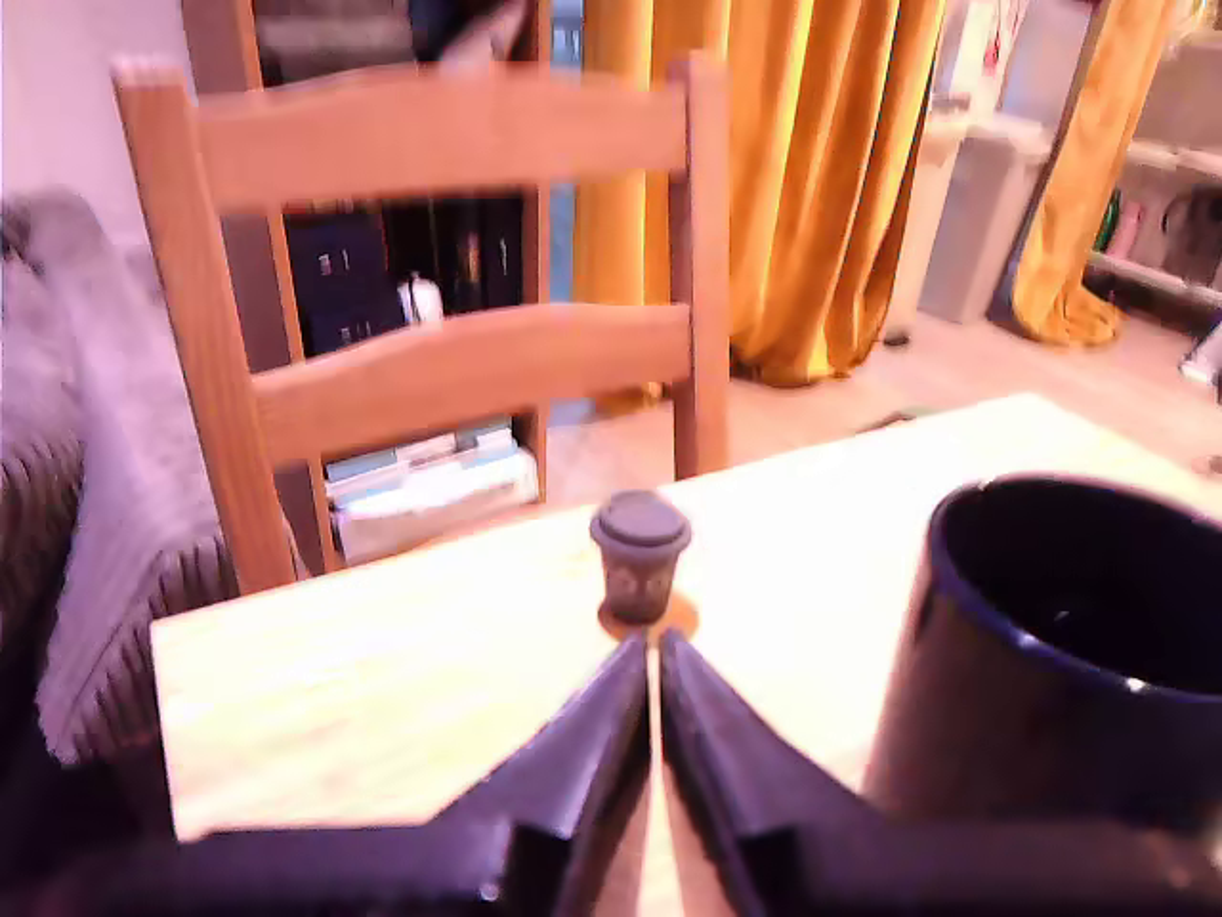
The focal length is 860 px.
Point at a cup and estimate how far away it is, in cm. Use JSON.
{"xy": [642, 535], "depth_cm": 29.1}
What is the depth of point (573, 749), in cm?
9.0
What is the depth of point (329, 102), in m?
0.412
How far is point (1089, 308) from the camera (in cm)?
256.0
